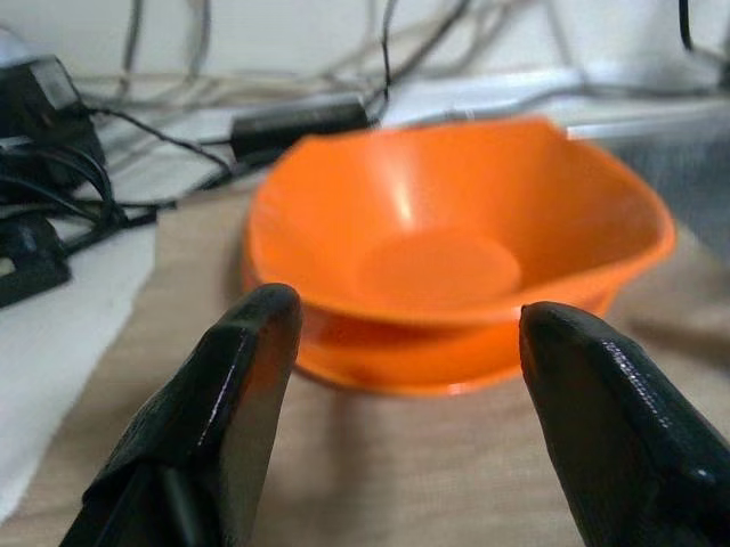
How far away from the viewer does the spot at (659, 46) sit? 0.471 metres
Estimate how far from the lens the spot at (183, 90) is. 0.462 metres
What's the spatial distance between the spot at (252, 114) and the spot at (183, 90)? 0.075 metres
What distance separates the spot at (637, 385) from the spot at (19, 239)? 0.352 metres
quick check: the spot at (534, 16) or the spot at (19, 239) closer to cam? the spot at (19, 239)
Checking: how far is the spot at (637, 385) from my camera right now? 0.066 metres
Give me the range from the camera to the spot at (513, 261). 0.259 metres
Guess how far the spot at (252, 114) is from the lens. 0.461 metres
